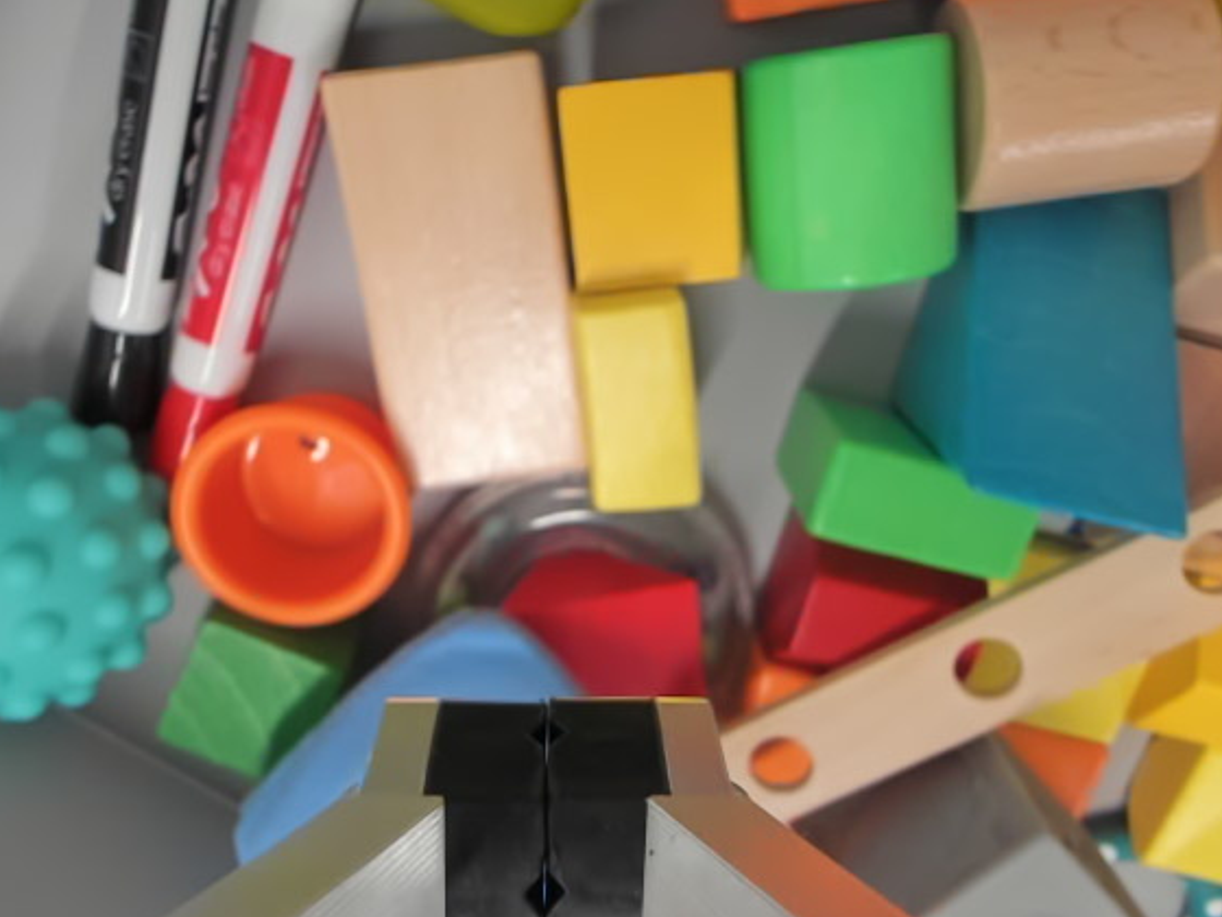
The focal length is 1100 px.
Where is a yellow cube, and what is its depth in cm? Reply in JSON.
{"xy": [649, 143], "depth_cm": 21.7}
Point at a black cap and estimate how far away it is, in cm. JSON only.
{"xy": [121, 376], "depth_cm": 25.0}
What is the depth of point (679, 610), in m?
0.25
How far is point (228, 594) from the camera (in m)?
0.24
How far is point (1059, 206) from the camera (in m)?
0.24
